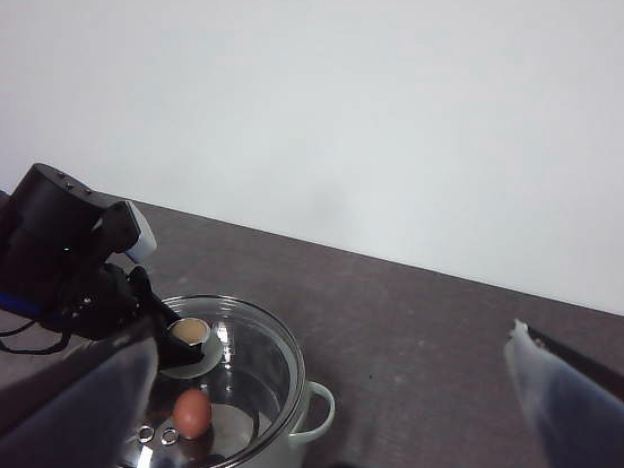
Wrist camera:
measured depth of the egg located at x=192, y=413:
54 centimeters
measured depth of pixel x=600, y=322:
82 centimeters
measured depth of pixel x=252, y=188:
98 centimeters
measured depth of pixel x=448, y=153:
81 centimeters
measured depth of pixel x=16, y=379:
70 centimeters
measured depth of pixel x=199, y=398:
55 centimeters
